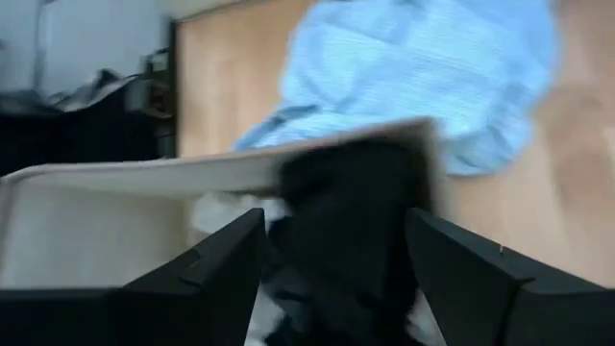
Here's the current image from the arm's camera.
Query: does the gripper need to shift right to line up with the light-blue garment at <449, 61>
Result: Yes
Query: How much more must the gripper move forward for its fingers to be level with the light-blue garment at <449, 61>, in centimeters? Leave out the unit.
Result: 26.4
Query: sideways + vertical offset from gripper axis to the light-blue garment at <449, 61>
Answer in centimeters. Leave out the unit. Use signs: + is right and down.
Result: (14.5, -5.3)
